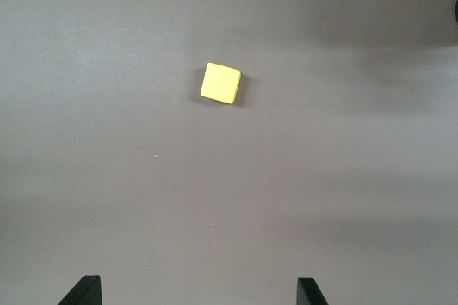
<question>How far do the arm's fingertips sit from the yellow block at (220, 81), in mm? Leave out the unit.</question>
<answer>371</answer>
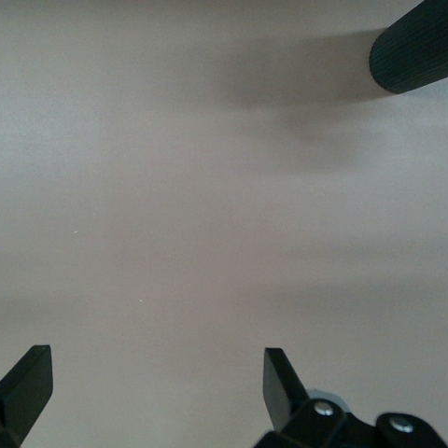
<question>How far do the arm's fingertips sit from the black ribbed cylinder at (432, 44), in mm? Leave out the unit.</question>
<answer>440</answer>
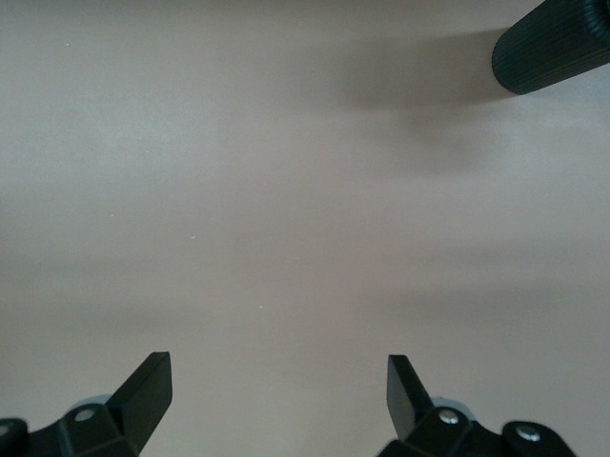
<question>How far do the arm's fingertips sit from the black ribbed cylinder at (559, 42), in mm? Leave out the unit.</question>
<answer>432</answer>
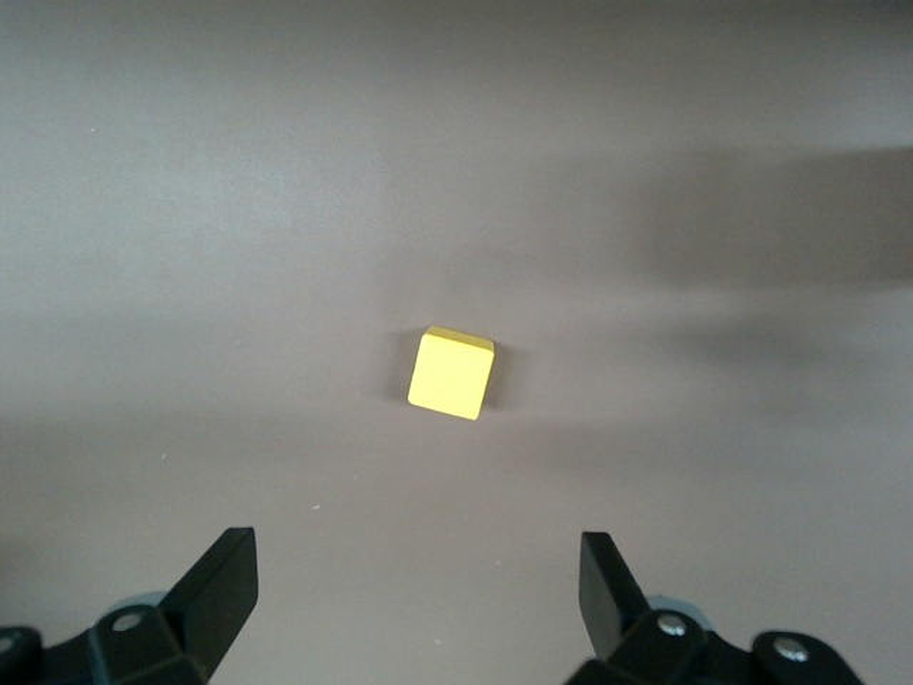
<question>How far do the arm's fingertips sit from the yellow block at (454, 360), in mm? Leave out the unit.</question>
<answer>215</answer>
